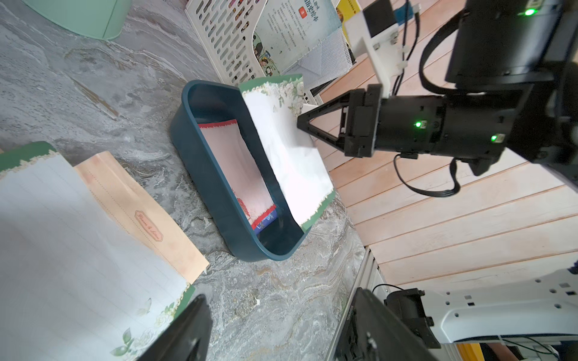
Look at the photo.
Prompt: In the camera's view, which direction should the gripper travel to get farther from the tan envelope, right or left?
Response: Right.

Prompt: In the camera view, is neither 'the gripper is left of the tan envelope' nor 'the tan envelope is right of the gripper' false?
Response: No.

